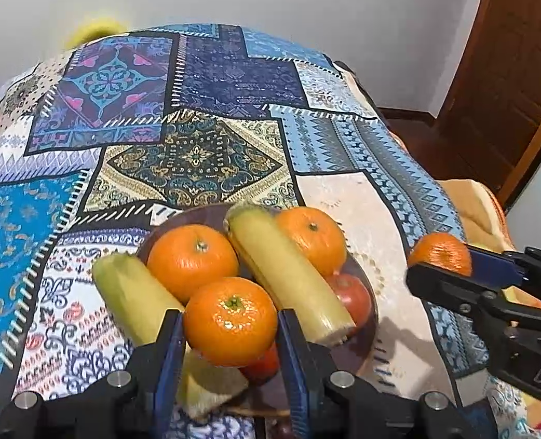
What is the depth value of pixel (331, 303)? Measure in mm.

181

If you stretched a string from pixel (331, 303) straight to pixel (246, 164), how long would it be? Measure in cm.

22.3

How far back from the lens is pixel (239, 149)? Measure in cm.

37.6

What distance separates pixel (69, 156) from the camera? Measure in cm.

34.4

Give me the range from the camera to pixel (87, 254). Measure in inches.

9.0

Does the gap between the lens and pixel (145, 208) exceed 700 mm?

No.

